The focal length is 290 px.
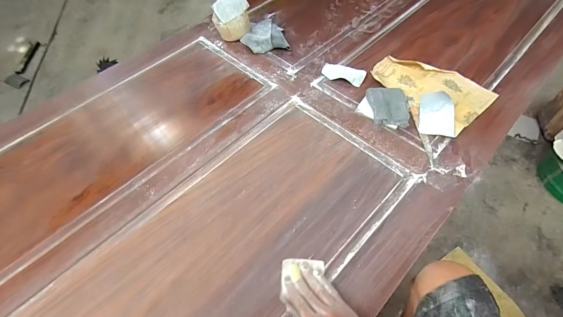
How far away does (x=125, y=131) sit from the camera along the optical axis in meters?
0.666

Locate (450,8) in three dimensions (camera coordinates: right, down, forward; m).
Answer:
(0.521, -0.464, 0.886)

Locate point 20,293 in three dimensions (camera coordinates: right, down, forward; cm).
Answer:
(-43.6, 22.6, 47.8)

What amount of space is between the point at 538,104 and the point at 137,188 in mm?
1481

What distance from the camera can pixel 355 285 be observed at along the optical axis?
455 mm

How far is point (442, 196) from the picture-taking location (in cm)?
53.6

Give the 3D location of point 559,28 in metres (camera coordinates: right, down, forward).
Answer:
(0.765, -0.357, 0.787)

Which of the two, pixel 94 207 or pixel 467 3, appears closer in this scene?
pixel 94 207

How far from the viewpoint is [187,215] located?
0.540 meters

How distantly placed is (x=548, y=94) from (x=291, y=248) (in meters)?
1.316

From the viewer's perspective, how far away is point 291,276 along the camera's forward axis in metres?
0.460

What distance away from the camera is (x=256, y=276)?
474 mm

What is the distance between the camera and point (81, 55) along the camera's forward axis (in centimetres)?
147.6

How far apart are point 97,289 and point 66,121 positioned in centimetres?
44.6

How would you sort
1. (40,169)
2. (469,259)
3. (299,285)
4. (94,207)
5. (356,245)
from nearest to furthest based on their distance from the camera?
(299,285) < (356,245) < (94,207) < (40,169) < (469,259)

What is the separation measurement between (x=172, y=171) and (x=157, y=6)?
1563 millimetres

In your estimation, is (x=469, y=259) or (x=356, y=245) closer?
(x=356, y=245)

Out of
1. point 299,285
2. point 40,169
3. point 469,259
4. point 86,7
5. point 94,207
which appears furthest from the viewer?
point 86,7

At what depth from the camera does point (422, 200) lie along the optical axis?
535mm

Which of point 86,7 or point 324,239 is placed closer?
point 324,239

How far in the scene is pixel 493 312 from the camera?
39.1 cm

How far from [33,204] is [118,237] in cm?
22.1

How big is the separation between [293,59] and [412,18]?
15.66 inches
